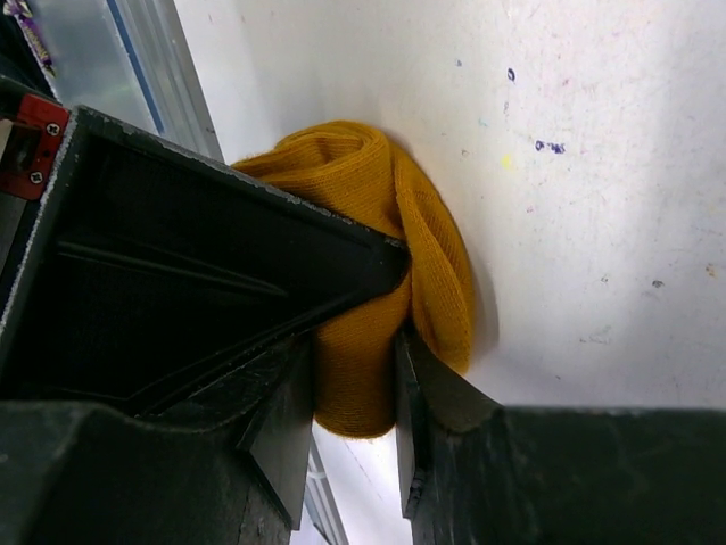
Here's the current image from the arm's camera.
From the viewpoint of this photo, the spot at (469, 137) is 10.1 centimeters away.
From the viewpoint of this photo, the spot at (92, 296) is 8.9 centimeters away.
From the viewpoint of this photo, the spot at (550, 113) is 8.4 centimeters away.
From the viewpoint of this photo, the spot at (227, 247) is 10.0 centimeters away.
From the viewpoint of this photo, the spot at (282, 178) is 10.7 centimeters away.
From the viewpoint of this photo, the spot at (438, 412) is 7.1 centimeters away.
